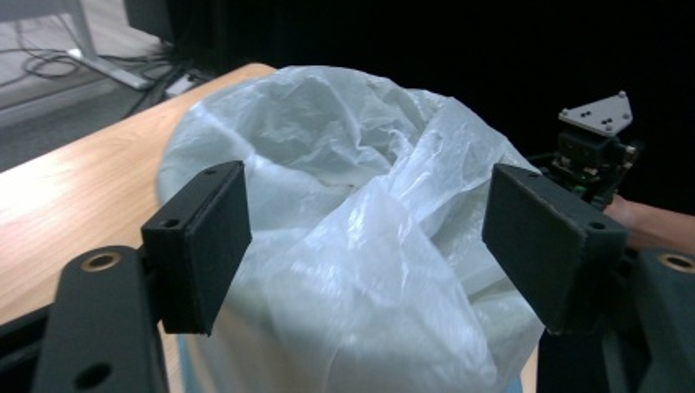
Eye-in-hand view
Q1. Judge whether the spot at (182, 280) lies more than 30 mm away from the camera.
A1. yep

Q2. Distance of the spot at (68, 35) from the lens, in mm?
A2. 1895

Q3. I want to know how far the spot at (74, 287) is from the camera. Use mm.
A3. 63

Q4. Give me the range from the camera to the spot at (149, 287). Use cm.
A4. 6.9

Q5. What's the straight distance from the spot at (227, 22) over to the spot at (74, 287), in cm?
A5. 170.5

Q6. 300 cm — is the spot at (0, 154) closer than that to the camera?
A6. yep

